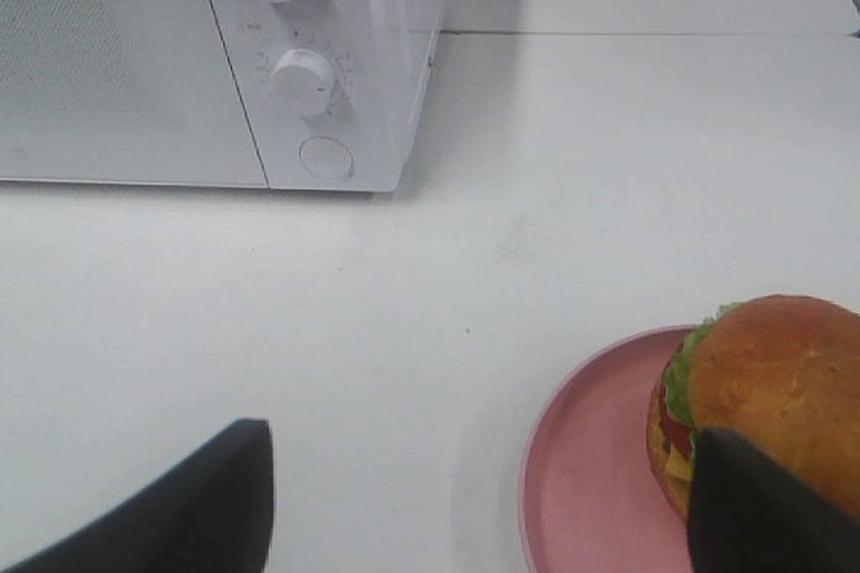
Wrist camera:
the burger at pixel (802, 390) from gripper fingertips	23 cm
